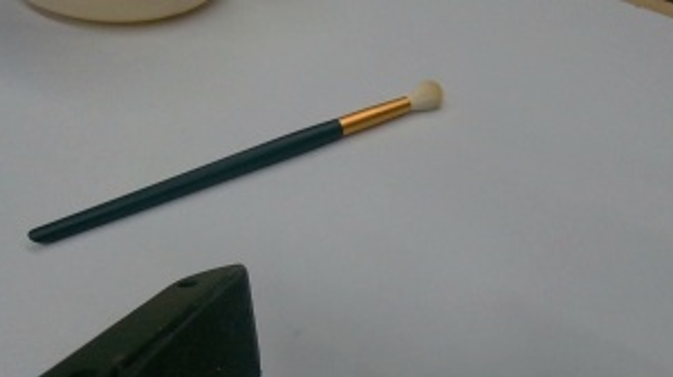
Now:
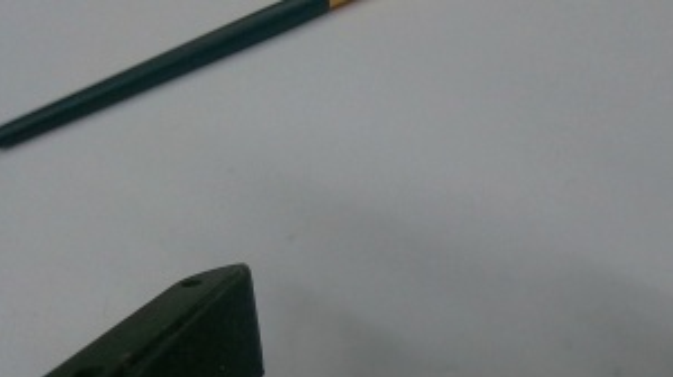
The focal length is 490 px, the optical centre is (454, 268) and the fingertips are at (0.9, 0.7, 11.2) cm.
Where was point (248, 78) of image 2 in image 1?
[266, 192]
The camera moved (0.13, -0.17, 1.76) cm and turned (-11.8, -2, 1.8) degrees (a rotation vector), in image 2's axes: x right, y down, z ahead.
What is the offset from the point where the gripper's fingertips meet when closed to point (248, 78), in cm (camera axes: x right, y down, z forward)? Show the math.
Same point in image 1: (266, 192)
Lens distortion: small
Corrected for the turn = (266, 192) rotated by (11.8, 2, -1.8) degrees = (272, 92)
Disparity in x = 272 − 248 = 24 px
Pixels from centre = 272 − 454 = -182 px
Depth = (focal length × move right − pixels from centre × move ahead) / disparity = (490 × 0.13 − (-182) × 1.76) / 24 = (63.7 − (-320.32)) / 24 = 384.02 / 24 = 16.0 cm
Right of the camera = (x − centre x) × depth / focal length = (248 − 454) × 16.0 / 490 = -6.7 cm
Down from the camera = (y − centre y) × depth / focal length = (78 − 268) × 16.0 / 490 = -6.2 cm
Offset = (right, down, depth) − fingertips = (-6.7, -6.2, 16.0) − (0.9, 0.7, 11.2) = (-7.6, -6.9, 4.8) cm
Would closing now pinch that exact spot? no
